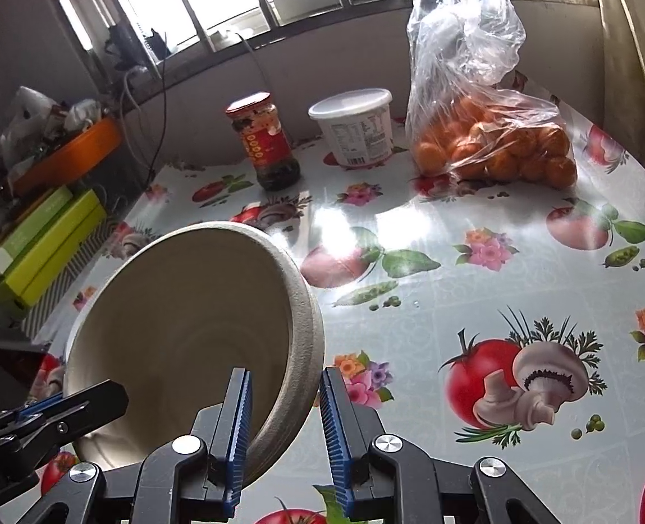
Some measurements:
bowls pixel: (182, 322)
